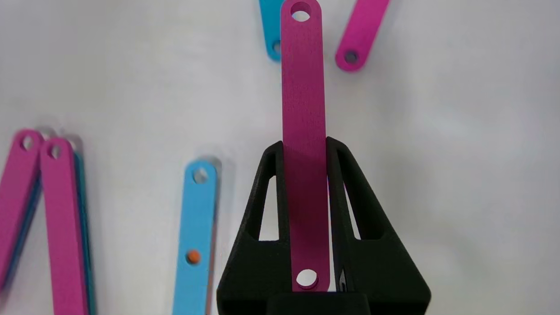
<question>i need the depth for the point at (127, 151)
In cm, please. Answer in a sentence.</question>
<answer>It's 19.8 cm away.</answer>
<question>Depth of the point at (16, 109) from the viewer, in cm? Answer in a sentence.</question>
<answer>The depth is 20.7 cm.</answer>
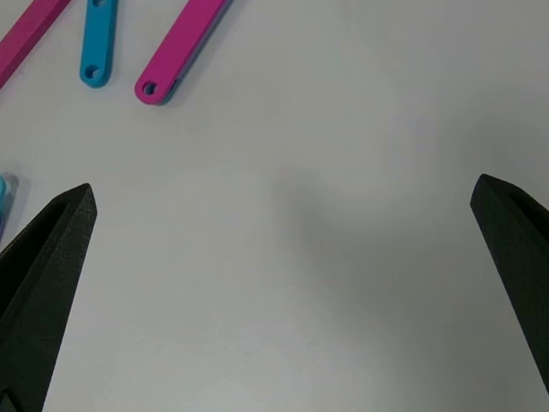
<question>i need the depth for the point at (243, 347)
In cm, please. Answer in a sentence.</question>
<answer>It's 26.1 cm away.</answer>
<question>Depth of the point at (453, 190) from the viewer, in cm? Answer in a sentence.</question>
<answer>The depth is 26.2 cm.</answer>
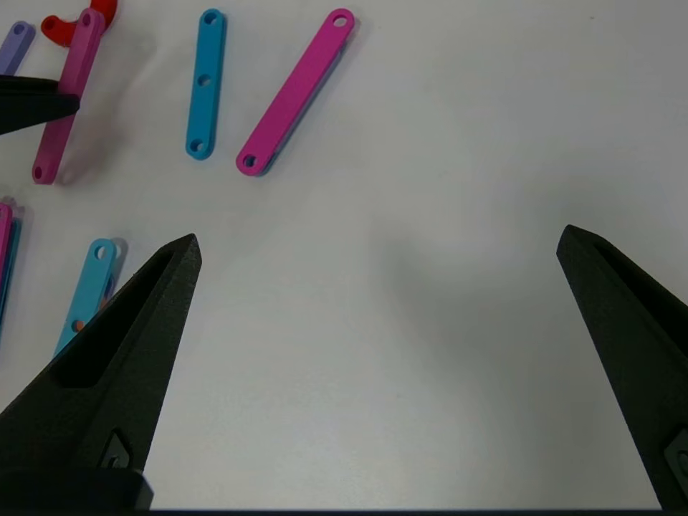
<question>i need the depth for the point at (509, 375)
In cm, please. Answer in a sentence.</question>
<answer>It's 25.3 cm away.</answer>
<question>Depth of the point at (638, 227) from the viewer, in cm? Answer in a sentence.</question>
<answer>The depth is 25.8 cm.</answer>
